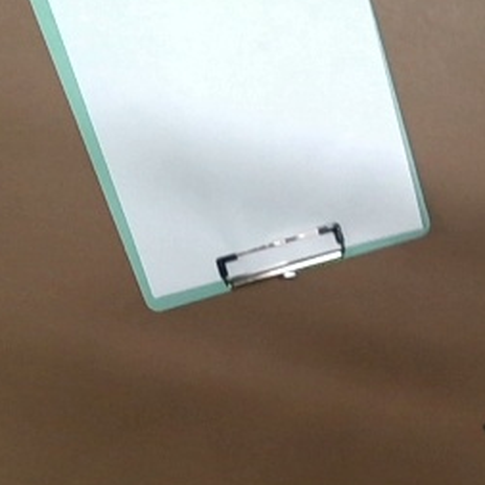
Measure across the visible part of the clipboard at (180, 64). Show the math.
True span ~ 22.0 cm
Endpoints: (70, 99), (370, 6)
Span in the image = sqrt((370 - 70)**2 + (99 - 6)**2) = 314 px
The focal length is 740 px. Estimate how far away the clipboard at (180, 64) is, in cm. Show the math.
Distance from the camera = focal length * true span / span in the image = 740 * 22.0 / 314 = 51.8 cm
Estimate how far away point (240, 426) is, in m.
0.600
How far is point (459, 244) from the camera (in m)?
0.539
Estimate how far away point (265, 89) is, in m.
0.516
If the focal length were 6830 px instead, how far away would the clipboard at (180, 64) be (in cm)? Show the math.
Distance from the camera = focal length * true span / span in the image = 6830 * 22.0 / 314 = 478.5 cm
